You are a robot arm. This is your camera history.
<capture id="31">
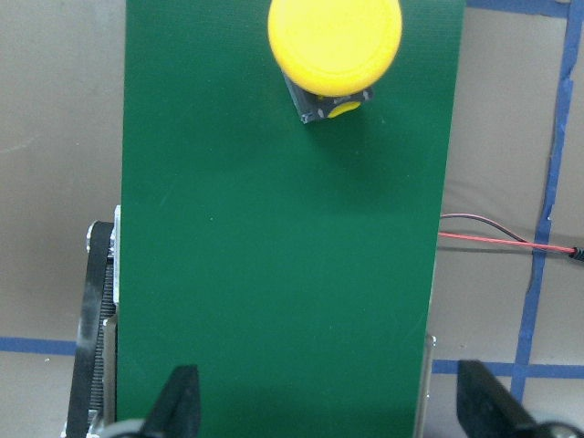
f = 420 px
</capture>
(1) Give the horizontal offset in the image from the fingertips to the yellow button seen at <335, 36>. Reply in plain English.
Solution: The lateral move that lines the hand up with the yellow button seen at <335, 36> is 0.1 cm right.
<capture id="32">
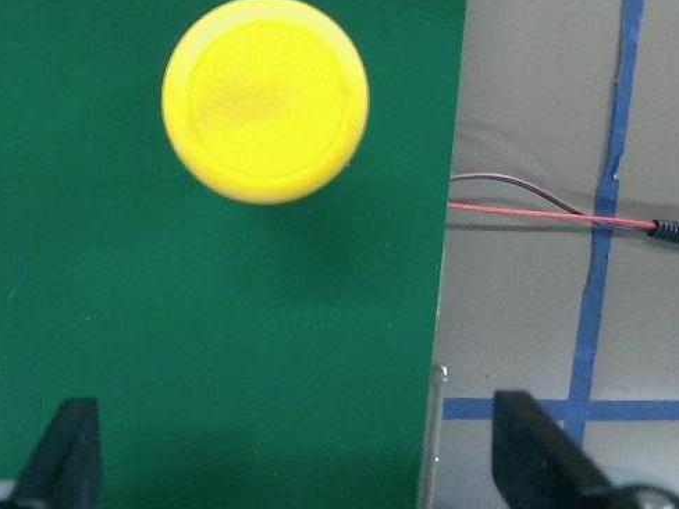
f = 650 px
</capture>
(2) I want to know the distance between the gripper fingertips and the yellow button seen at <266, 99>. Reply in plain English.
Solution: The yellow button seen at <266, 99> sits 7.6 cm from the gripper's fingertips.
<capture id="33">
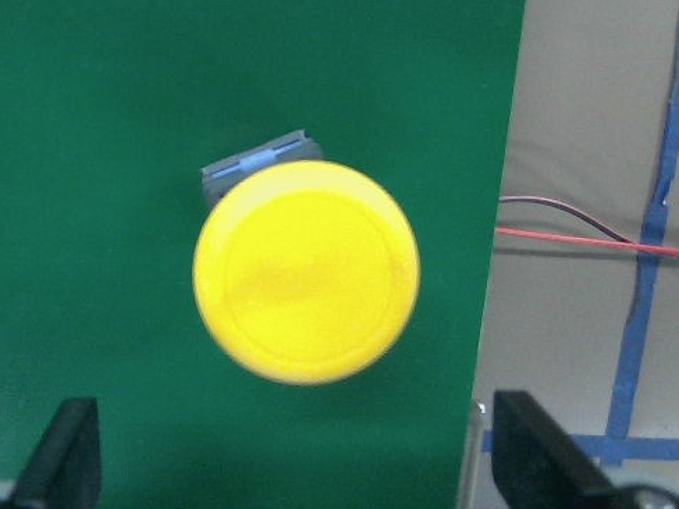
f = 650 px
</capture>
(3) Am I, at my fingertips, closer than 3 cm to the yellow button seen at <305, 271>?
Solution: no
